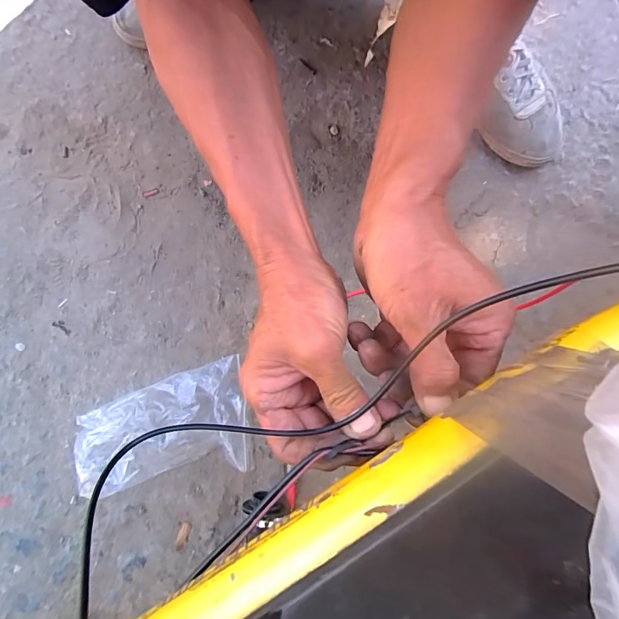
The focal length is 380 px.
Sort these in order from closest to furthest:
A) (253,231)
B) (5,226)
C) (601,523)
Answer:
1. (601,523)
2. (253,231)
3. (5,226)

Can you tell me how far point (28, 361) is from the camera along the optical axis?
1.352ft

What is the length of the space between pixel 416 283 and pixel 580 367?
0.08 meters

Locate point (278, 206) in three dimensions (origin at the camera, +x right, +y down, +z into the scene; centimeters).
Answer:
(-2.4, -7.5, 26.6)

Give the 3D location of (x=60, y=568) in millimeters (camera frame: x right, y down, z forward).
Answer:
(-261, 266, 396)

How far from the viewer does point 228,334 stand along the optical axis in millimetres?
455

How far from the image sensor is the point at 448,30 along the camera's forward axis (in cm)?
25.6

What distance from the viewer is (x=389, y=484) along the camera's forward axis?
18.0cm

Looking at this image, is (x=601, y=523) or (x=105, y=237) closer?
(x=601, y=523)

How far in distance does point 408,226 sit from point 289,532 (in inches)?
6.59

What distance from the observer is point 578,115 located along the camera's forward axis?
52.9 cm

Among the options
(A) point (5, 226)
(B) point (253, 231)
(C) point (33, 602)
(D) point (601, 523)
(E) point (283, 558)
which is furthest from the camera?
(A) point (5, 226)

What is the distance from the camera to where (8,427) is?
40.0 centimetres

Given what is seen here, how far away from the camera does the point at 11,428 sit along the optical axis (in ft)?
1.32

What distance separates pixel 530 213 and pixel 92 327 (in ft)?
1.84

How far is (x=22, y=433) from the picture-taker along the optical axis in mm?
404

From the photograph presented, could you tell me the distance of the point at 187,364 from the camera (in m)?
0.45

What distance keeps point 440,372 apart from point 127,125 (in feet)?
1.56

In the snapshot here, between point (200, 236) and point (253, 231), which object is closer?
point (253, 231)

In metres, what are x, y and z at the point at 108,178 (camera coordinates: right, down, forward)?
(-0.265, -0.173, 0.456)

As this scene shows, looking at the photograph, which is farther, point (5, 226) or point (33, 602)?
point (5, 226)

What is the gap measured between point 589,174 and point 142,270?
0.58 meters

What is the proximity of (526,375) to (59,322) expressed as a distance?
45.9 cm
